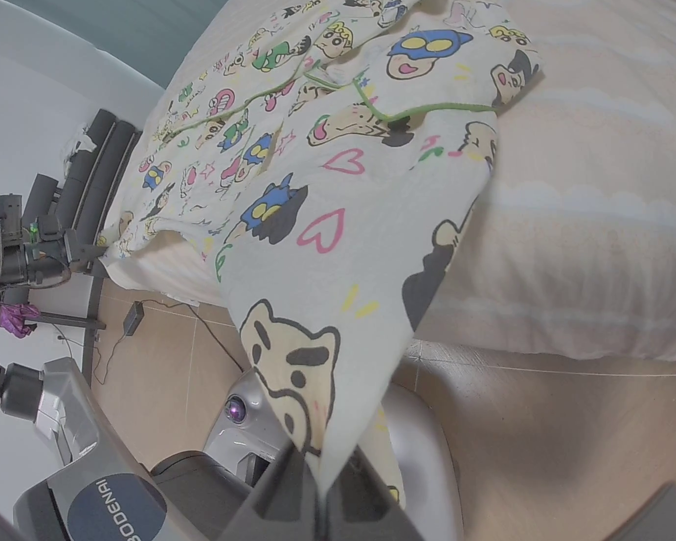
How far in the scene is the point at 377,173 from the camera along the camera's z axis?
122 millimetres

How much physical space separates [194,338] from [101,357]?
126.5cm

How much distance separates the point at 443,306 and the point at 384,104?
129 millimetres

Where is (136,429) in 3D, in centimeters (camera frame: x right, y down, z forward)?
(-104.5, 82.2, 91.7)

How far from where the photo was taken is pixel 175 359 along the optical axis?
2.853ft

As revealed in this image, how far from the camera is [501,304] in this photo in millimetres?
140

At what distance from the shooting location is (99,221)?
128.6 cm

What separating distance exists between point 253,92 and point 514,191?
281 mm

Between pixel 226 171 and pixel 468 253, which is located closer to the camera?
pixel 468 253

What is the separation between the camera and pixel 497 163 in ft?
0.414

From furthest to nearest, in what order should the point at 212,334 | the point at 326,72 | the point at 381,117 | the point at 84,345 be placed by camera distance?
1. the point at 84,345
2. the point at 212,334
3. the point at 326,72
4. the point at 381,117

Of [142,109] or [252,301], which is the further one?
[142,109]

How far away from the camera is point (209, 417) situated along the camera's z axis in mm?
729

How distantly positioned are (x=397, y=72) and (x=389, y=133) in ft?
0.153

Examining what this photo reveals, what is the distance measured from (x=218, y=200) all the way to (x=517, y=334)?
0.845 ft

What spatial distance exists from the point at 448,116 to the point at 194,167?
0.276 meters

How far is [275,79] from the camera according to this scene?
23.0 centimetres

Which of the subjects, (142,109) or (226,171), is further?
(142,109)

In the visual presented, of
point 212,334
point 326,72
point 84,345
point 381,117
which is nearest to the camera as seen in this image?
point 381,117

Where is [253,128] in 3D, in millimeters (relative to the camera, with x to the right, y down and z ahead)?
(-80, -142, 225)

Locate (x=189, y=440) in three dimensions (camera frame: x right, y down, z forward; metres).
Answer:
(-0.567, 0.651, 0.742)

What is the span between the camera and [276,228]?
12.7 cm

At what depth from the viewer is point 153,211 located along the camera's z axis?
0.287m
